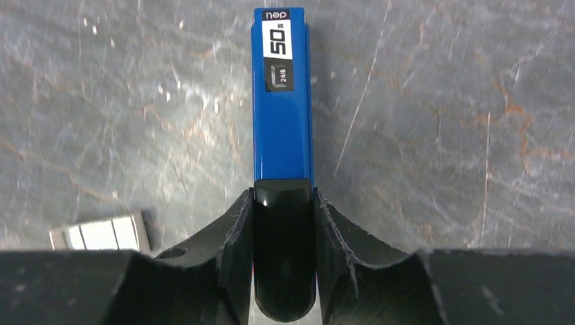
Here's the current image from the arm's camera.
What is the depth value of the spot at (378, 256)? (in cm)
~7.0 cm.

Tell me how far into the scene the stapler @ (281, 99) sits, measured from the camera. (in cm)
~13.5 cm.

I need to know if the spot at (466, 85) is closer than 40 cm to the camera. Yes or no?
Yes.

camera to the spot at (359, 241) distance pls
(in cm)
~8.3 cm.

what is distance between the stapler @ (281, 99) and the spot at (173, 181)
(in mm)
~98 mm.

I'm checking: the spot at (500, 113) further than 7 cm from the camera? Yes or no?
Yes.

